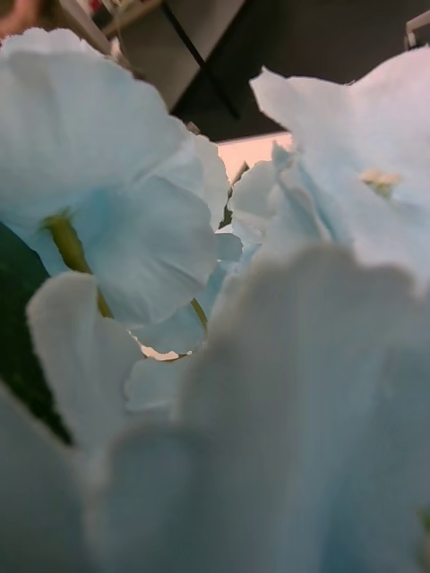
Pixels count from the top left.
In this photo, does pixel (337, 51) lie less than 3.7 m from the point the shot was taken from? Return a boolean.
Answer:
true
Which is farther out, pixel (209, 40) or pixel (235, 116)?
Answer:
pixel (209, 40)
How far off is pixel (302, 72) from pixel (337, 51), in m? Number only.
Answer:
0.19
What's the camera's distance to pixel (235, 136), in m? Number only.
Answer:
2.00
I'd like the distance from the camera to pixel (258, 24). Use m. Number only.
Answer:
2.55
